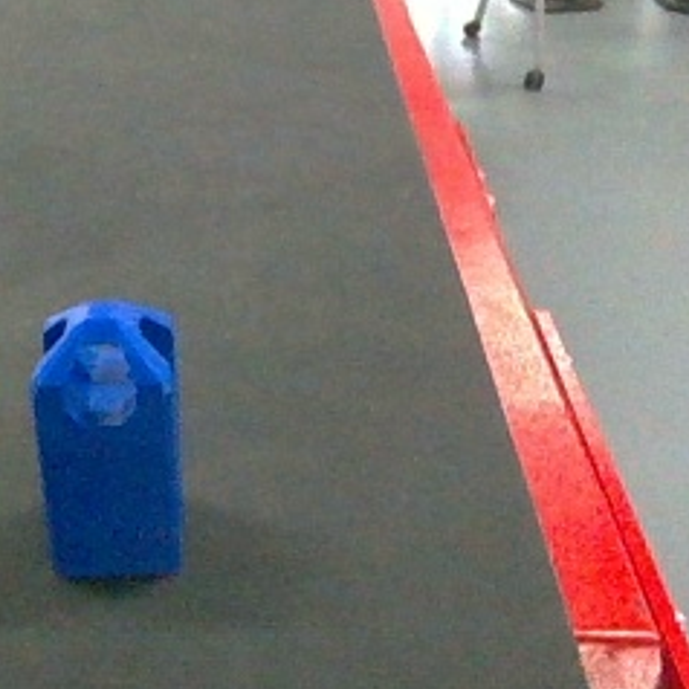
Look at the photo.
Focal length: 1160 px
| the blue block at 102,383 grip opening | 0.045 metres. |
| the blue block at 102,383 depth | 0.375 metres. |
